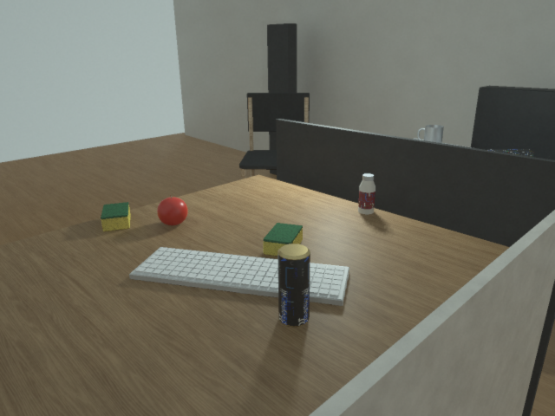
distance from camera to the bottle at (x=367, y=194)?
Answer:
1193 mm.
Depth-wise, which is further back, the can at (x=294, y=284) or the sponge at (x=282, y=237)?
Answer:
The sponge.
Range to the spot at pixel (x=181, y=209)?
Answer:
1127 mm.
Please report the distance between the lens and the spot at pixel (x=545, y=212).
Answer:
1028 mm.
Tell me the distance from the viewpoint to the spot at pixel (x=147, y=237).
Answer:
1088 mm.
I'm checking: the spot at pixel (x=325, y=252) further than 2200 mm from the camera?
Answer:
Nope.
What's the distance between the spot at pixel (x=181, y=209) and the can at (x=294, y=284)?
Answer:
522 mm.
